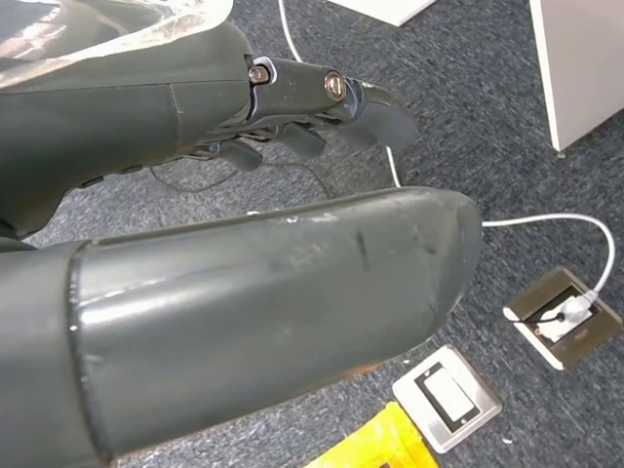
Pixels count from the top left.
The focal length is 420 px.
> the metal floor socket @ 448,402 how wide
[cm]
12.1
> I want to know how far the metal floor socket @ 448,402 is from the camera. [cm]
63.1
